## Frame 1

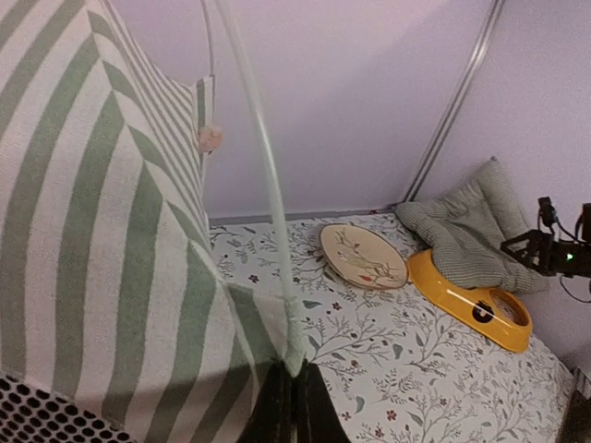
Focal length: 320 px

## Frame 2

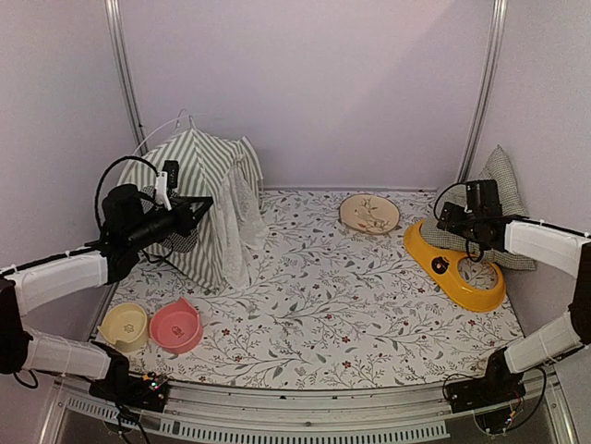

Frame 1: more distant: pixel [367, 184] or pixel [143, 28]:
pixel [367, 184]
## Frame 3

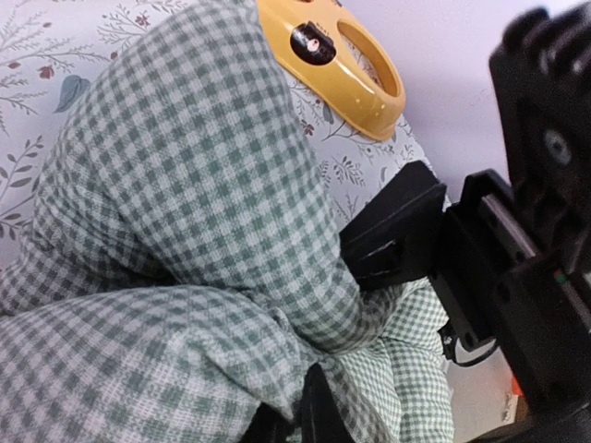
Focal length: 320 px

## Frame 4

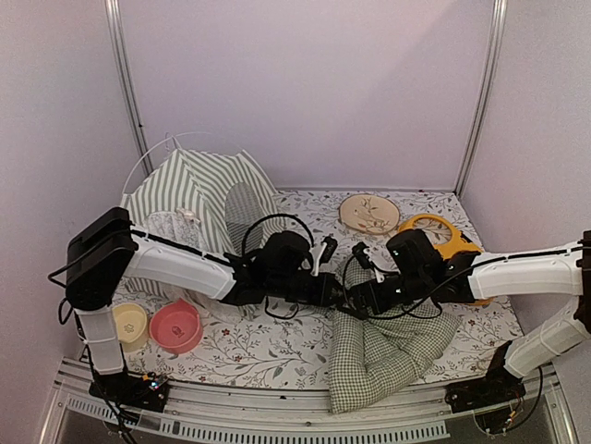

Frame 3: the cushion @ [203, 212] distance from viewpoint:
9 centimetres
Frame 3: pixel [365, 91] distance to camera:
33 centimetres
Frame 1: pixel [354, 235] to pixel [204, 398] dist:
61 centimetres
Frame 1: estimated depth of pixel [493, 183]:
71 centimetres
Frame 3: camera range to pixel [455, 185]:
55 centimetres
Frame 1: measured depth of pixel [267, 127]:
55 centimetres
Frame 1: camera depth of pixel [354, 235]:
68 centimetres
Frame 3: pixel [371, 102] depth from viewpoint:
34 centimetres
